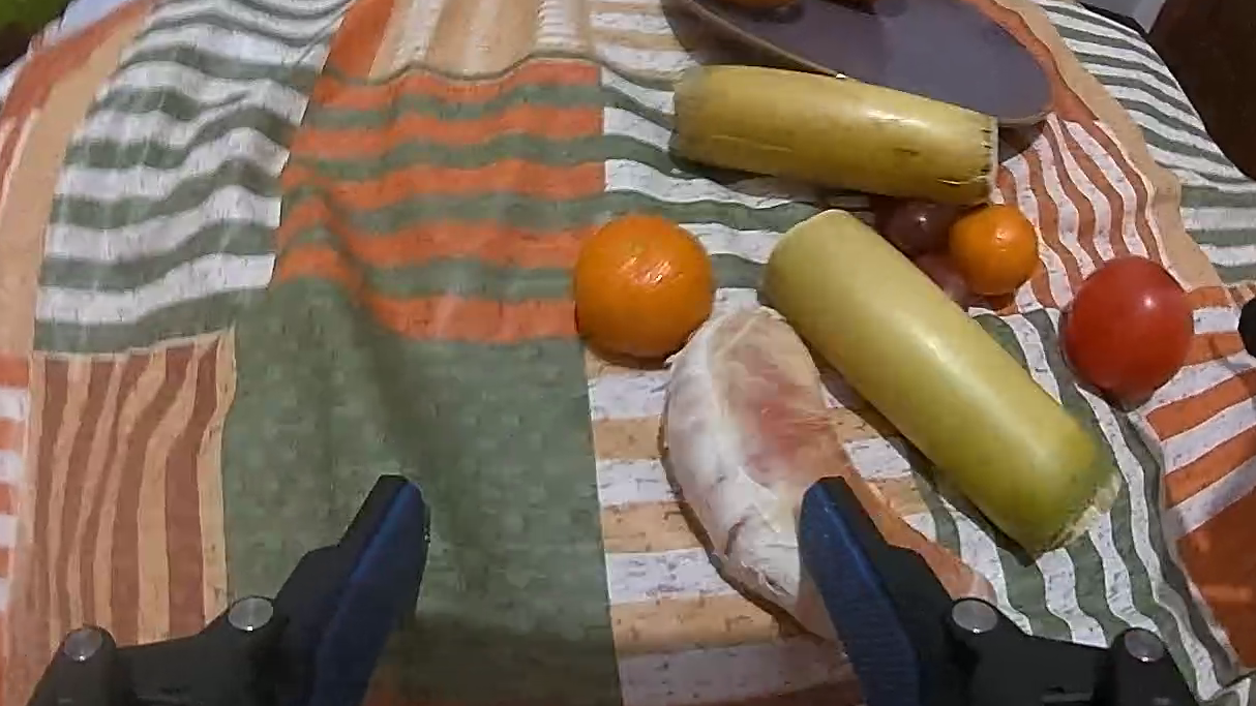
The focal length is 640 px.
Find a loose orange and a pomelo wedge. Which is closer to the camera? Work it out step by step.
Loose orange: at (645, 284), depth ~ 15.4 cm
Pomelo wedge: at (743, 447), depth ~ 13.3 cm
Compare the depths: 13.3 < 15.4
Closer: pomelo wedge
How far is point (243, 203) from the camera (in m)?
0.179
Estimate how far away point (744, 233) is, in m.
0.195
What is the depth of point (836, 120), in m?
0.179
